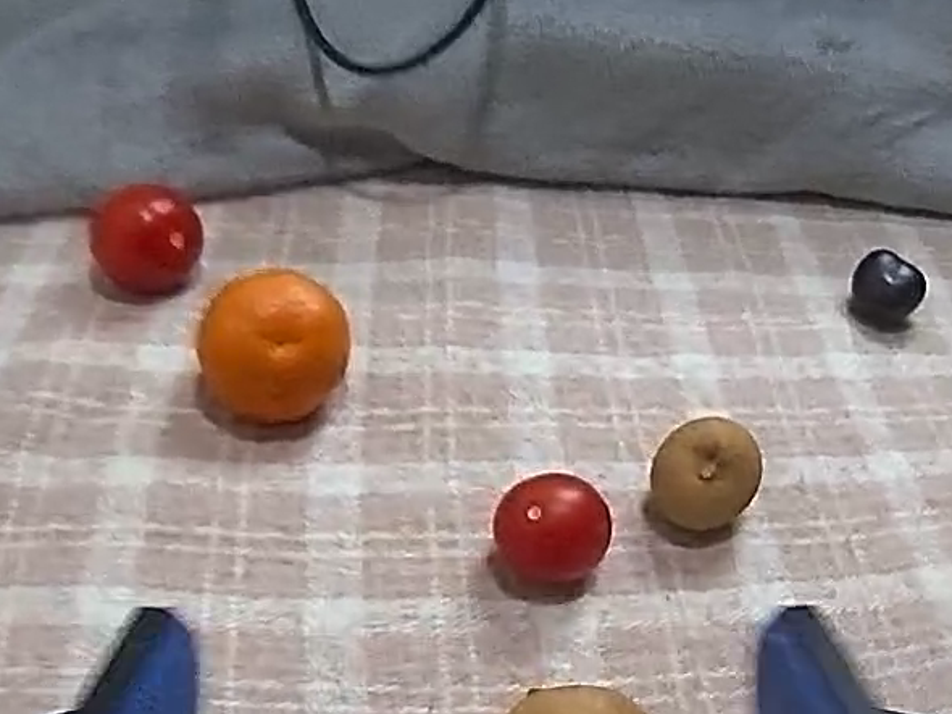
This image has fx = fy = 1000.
<question>depth from camera for the red tomato at (142, 233)</question>
<answer>0.252 m.</answer>
<question>Measured side to side, is the big orange at (276, 343) larger than 0.02 m? Return a boolean.</question>
<answer>True</answer>
<question>How far does the big orange at (276, 343) lie from the point of view of this shot?</question>
<answer>0.224 m.</answer>
